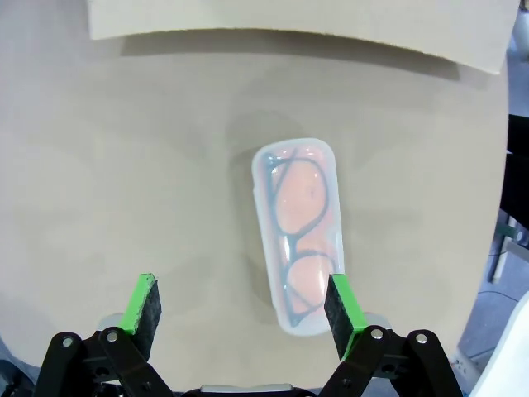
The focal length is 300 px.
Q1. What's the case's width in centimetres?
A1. 6.9 centimetres.

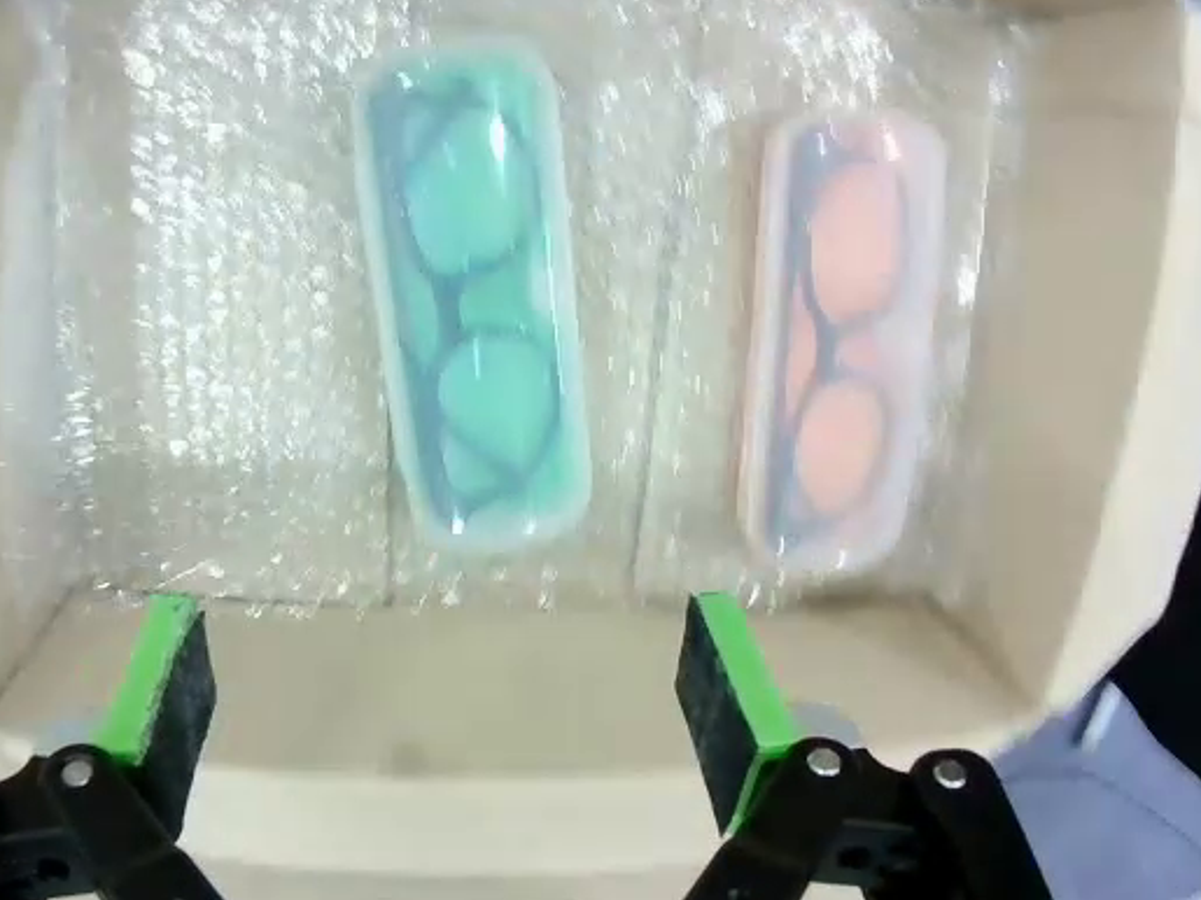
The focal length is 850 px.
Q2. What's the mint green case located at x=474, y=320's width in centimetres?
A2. 6.3 centimetres.

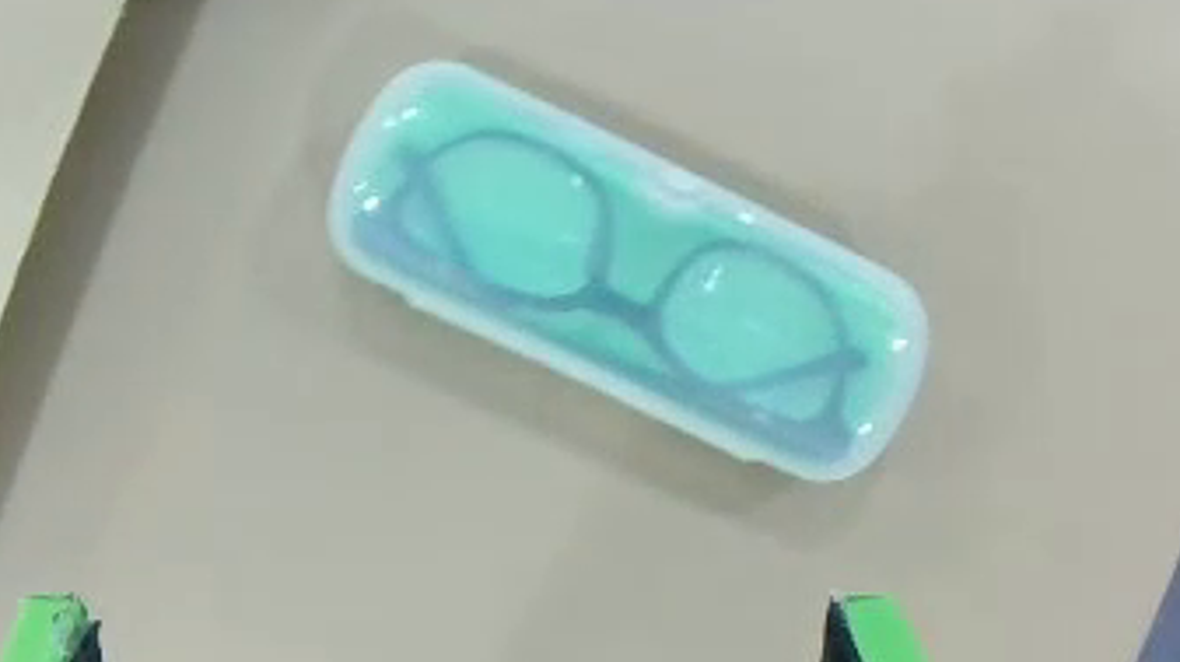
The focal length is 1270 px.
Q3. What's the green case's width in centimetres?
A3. 6.2 centimetres.

